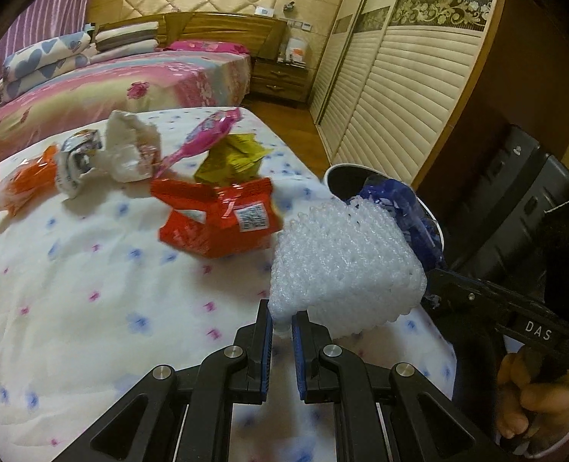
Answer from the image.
Please report how much more distance separates the camera from pixel [456, 192] than from the yellow packet near [233, 159].
Answer:
around 0.371 m
camera to the pink wrapper near [206, 136] distance pls
Answer:
around 0.172 m
The nightstand near [280, 77] — depth?
Answer:
around 1.927 m
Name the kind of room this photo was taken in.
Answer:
A bedroom
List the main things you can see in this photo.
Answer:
Crumpled wrappers, gripper, round container, table, bed, nightstand, closet doors, hand
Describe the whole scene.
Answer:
A black gripper holds a crinkled white wrapper near a round container with a dark blue wrapper in it. Several other crumpled wrappers lie in a row on a table with a floral cover. Behind the table are a bed, a wooden nightstand and slatted closet doors, and a person's hand is visible at the right edge.
